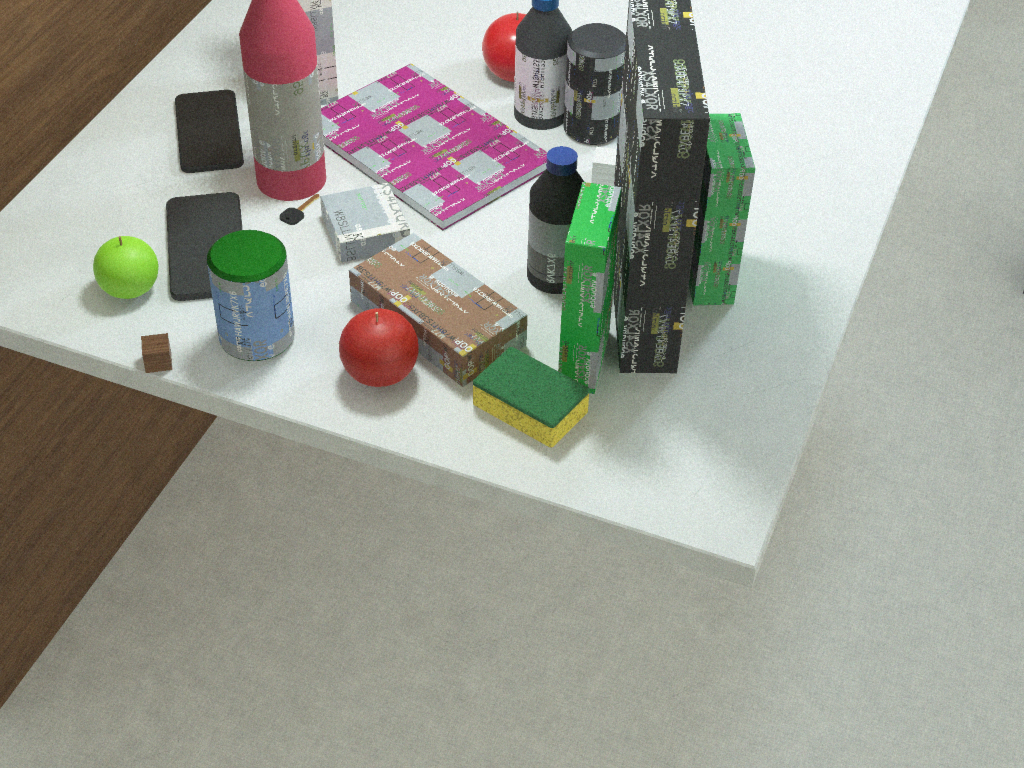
Input: From the camera, how far is the can at <251, 294> in m?
Output: 1.49 metres
Input: Compute the depth of the key at <296, 213> in camera coordinates. Answer in m.
Output: 1.71 metres
Input: What's the distance to the phone at <208, 131> from the camera position in m?
Output: 1.80 metres
Input: how far away is the sponge at <531, 396> from the camera in this shot
Answer in m.
Output: 1.48 metres
Input: Which sits closer to the camera, the surface at <685, 401> or the surface at <865, 40>, in this frame?
Output: The surface at <685, 401>
Input: Is the distance from the camera to the surface at <720, 170> greater than the distance to the surface at <763, 175>? Reply YES or NO.
Output: NO
Input: Please report the distance between the lens and the surface at <237, 20>. Answer in m.
Output: 1.97 metres
Input: How far into the scene is the surface at <707, 263>, counting from the camera in m?
Output: 1.58 metres
